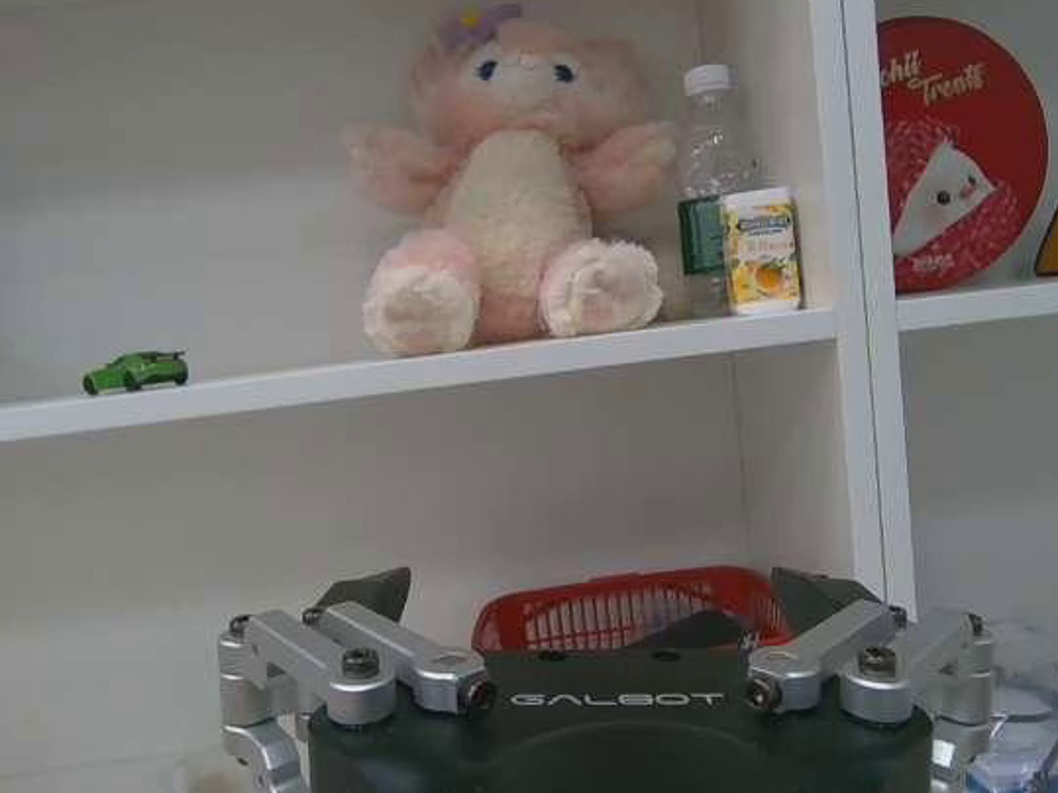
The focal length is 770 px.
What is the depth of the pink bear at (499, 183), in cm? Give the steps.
Physical span ≈ 22.4 cm
Edges: (365, 194), (669, 170)
Apparent span = √((669 - 365)² + (194 - 170)²) = 305 px
Depth = focal length × physical span / apparent span = 770 × 22.4 / 305 = 56.6 cm
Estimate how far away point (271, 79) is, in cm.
65.7
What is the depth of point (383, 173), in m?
0.561
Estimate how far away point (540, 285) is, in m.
0.530
